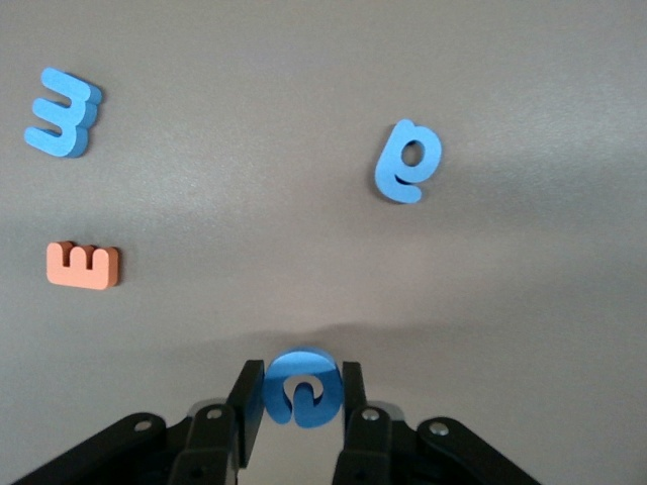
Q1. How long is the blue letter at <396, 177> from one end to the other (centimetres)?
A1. 3.4

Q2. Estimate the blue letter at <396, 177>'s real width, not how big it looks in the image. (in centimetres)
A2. 2.3

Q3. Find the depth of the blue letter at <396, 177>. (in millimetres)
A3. 173

